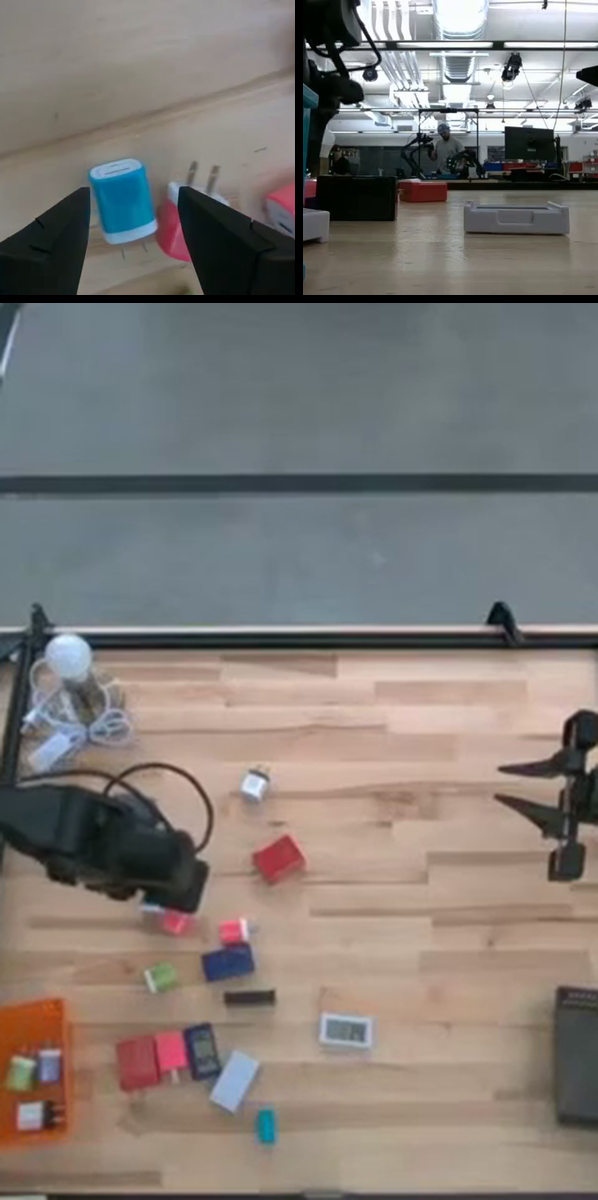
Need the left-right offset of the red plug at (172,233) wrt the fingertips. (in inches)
Roughly 0.8 inches to the right for the red plug at (172,233).
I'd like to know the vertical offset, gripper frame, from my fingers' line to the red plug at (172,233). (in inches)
That's 1.2 inches down, gripper frame.
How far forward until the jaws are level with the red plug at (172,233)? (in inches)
Approximately 0.7 inches.
